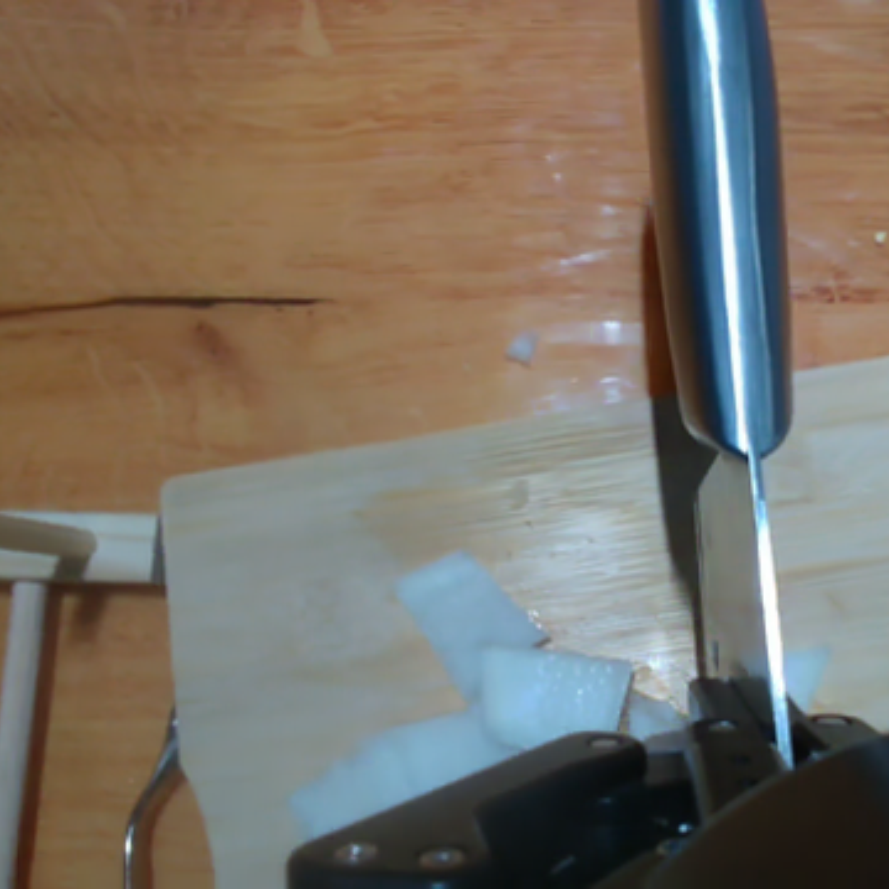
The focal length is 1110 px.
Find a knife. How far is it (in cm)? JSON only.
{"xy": [737, 243], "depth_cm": 17.6}
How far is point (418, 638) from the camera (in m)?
0.300
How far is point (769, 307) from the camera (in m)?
0.177
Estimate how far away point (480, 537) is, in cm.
30.4
